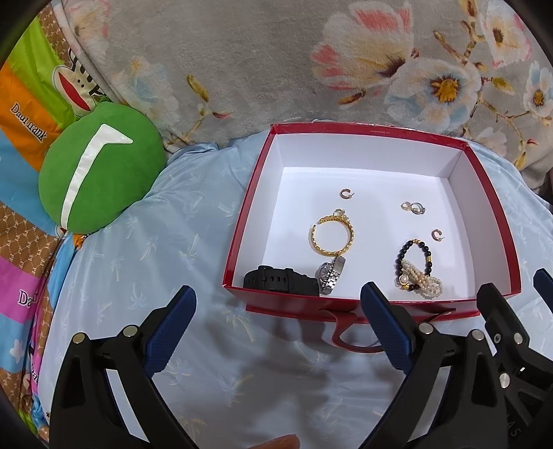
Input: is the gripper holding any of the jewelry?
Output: No, there's nothing between the gripper's fingers.
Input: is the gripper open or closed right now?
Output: open
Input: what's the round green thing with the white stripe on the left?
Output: a round cushion
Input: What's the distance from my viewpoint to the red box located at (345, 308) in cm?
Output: Around 16.4 centimeters.
